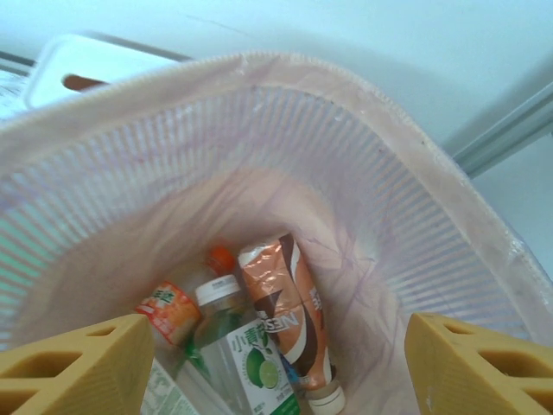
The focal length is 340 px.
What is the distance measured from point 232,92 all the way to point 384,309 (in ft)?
0.616

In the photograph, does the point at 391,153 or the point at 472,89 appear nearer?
the point at 391,153

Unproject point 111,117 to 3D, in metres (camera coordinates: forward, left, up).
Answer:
(0.149, 0.073, 0.040)

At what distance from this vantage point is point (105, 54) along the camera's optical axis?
401 mm

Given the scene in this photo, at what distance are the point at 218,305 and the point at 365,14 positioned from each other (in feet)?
1.095

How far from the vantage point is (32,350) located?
0.071 m

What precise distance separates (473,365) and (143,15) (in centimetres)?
47.0

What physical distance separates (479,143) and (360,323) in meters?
0.346

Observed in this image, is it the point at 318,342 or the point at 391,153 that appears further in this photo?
the point at 318,342

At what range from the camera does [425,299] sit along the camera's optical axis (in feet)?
0.706

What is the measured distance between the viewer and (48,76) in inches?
14.77

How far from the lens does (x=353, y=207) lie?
241mm

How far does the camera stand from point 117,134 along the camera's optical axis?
158 mm

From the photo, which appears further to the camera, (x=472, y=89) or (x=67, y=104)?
(x=472, y=89)

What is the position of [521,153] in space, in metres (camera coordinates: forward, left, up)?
(0.475, -0.344, 0.075)

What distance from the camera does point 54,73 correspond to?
0.379m

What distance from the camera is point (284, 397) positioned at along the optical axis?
0.303 metres

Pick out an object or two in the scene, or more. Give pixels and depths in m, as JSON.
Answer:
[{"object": "orange-label bottle", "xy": [168, 311], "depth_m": 0.307}, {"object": "brown bottle", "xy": [285, 311], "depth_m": 0.286}, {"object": "lime-label bottle", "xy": [246, 359], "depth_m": 0.292}]
